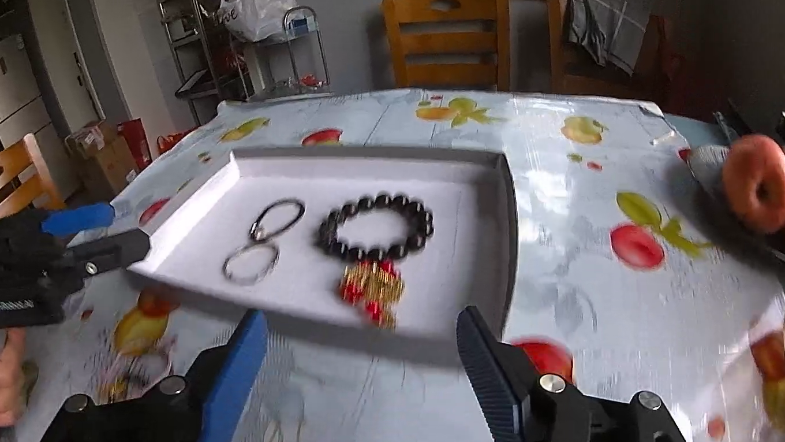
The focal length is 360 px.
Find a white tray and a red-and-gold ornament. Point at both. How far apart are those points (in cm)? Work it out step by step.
White tray: pixel (467, 263), depth ≈ 23.8 cm
Red-and-gold ornament: pixel (374, 285), depth ≈ 22.6 cm
Offset across the image ≈ 6.6 cm
Depth offset = 23.8 - 22.6 = 1.2 cm
Straight-line distance = √(offset across the image² + depth offset²) = √(6.6² + 1.2²) = 6.7 cm
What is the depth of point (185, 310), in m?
0.247
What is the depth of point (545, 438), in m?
0.058
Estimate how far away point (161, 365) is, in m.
0.208
